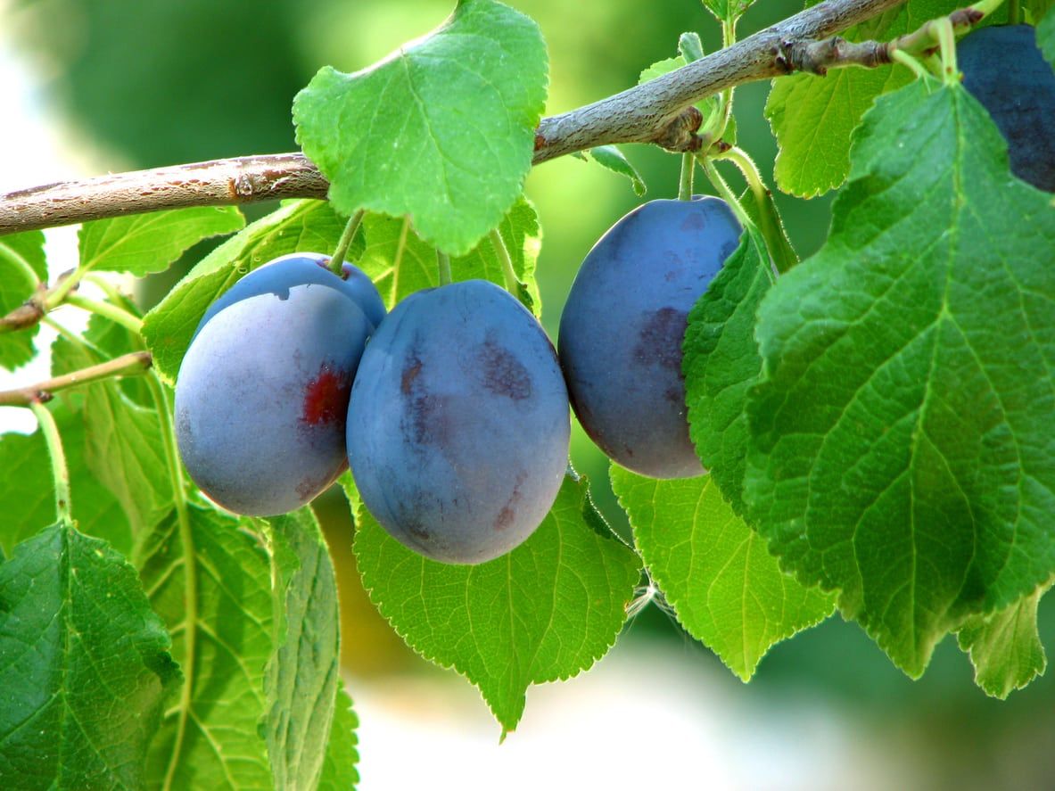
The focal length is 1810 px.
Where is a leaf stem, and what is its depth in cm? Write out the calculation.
Location: (56, 460)
Endpoints: (39, 398), (70, 523)
Size in the image = √((70 - 39)² + (523 - 398)²) = 129 px
Actual size ≈ 2.4 cm
Depth = focal length · actual size / size in the image = 1810 · 2.4 / 129 = 33.7 cm
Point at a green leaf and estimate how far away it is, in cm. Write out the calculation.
Location: (726, 363)
Endpoints: (732, 508), (749, 228)
Size in the image = √((749 - 732)² + (508 - 228)²) = 281 px
Actual size ≈ 4.2 cm
Depth = focal length · actual size / size in the image = 1810 · 4.2 / 281 = 27.1 cm
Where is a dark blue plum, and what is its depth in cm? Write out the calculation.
Location: (459, 422)
Endpoints: (457, 561), (461, 283)
Size in the image = √((461 - 457)² + (561 - 283)²) = 278 px
Actual size ≈ 4.2 cm
Depth = focal length · actual size / size in the image = 1810 · 4.2 / 278 = 27.3 cm
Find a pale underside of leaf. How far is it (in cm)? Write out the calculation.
Location: (714, 570)
Endpoints: (613, 464), (782, 639)
Size in the image = √((782 - 613)² + (639 - 464)²) = 243 px
Actual size ≈ 4.4 cm
Depth = focal length · actual size / size in the image = 1810 · 4.4 / 243 = 32.8 cm
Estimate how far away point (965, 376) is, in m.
0.244
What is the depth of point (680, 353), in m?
0.279
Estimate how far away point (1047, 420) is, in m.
0.243
